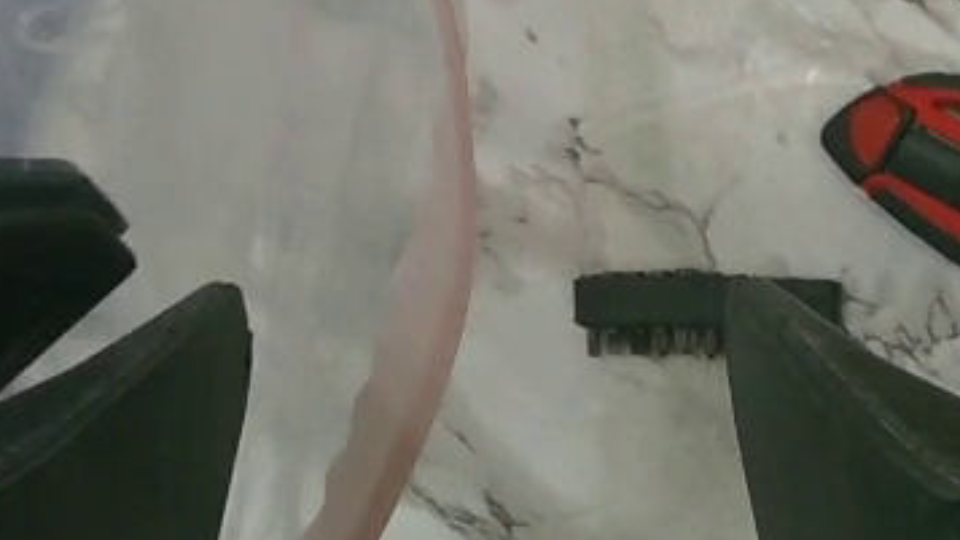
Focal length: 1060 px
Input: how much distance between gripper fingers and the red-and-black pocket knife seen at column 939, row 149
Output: About 15.0 centimetres from the red-and-black pocket knife seen at column 939, row 149.
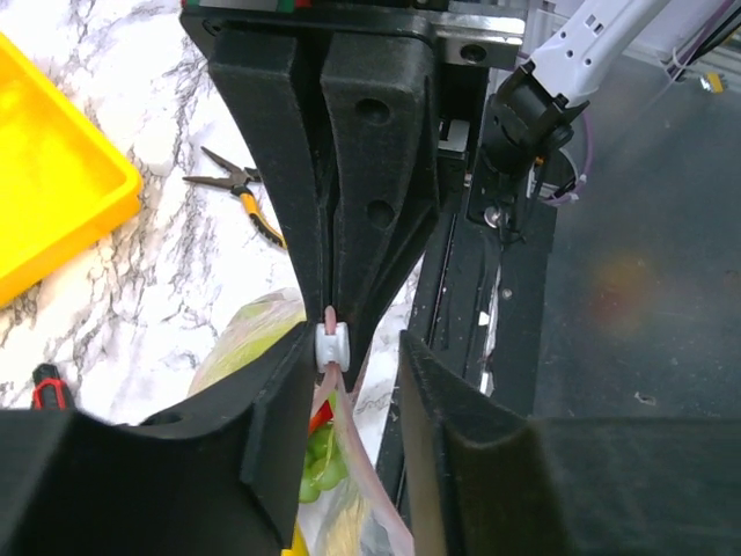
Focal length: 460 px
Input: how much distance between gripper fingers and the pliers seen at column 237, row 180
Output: About 41.1 centimetres from the pliers seen at column 237, row 180.
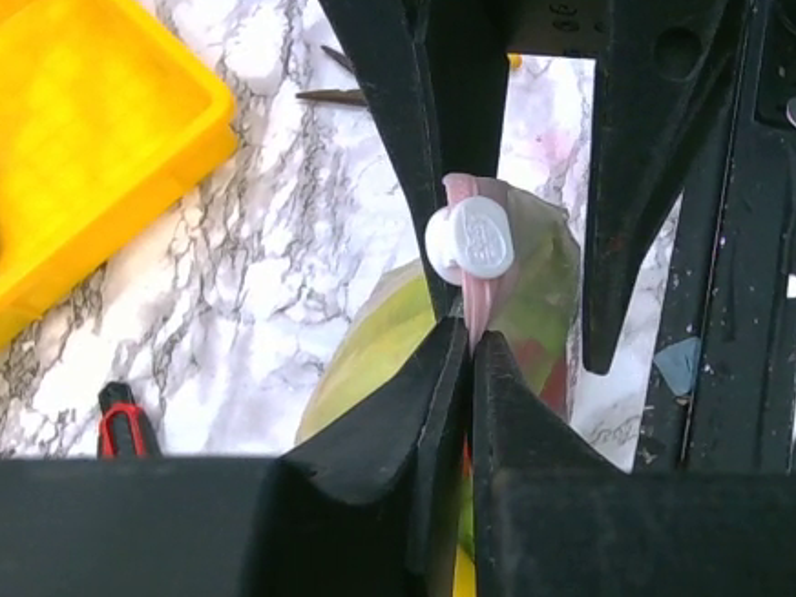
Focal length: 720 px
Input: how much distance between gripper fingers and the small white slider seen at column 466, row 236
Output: About 2.6 centimetres from the small white slider seen at column 466, row 236.
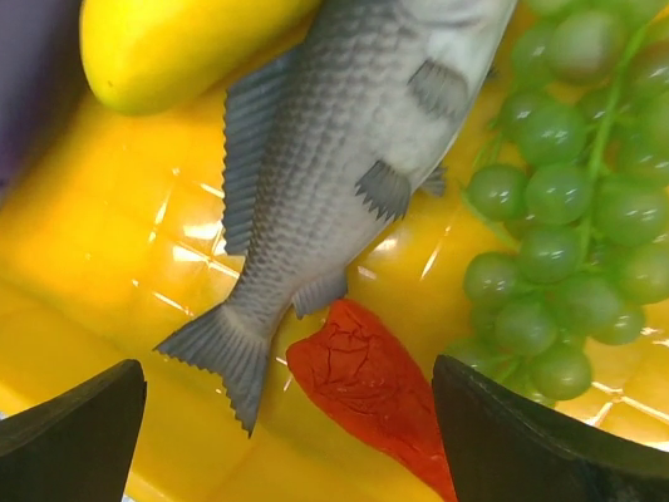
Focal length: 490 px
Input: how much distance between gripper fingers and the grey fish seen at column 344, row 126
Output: About 7.7 centimetres from the grey fish seen at column 344, row 126.
